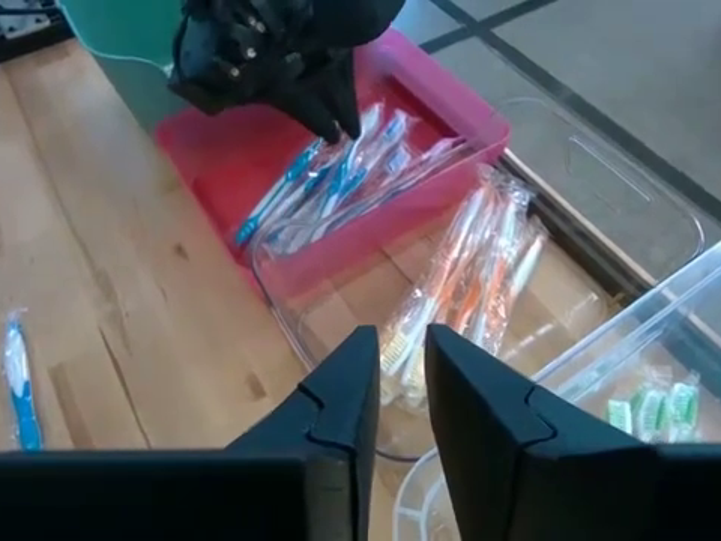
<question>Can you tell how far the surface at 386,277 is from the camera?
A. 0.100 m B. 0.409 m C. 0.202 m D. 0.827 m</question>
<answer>B</answer>
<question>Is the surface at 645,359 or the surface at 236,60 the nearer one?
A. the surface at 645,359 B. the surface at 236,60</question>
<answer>B</answer>
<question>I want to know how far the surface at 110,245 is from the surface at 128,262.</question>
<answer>0.026 m.</answer>
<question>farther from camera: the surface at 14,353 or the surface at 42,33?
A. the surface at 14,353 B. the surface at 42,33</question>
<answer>B</answer>
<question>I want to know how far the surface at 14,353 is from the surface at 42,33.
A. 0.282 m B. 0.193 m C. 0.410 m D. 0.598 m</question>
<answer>C</answer>
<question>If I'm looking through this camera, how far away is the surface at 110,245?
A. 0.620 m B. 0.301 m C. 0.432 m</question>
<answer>C</answer>
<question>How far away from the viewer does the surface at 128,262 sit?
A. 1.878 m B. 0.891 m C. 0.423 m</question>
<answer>C</answer>
